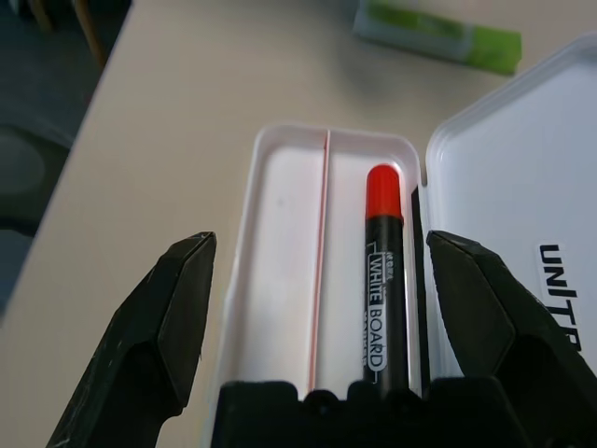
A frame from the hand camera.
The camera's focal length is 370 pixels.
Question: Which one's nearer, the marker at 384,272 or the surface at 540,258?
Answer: Of the marker at 384,272 and the surface at 540,258, the lower depth value goes to the surface at 540,258.

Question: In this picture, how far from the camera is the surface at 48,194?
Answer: The image puts the surface at 48,194 at a depth of 13.3 in.

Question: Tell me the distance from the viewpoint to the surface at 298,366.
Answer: The range from the camera to the surface at 298,366 is 6.1 in.

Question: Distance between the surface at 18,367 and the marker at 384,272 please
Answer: The vector from the surface at 18,367 to the marker at 384,272 has a length of 6.2 in.

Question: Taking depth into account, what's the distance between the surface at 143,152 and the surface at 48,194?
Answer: Between the surface at 143,152 and the surface at 48,194, the distance is 8.0 in.

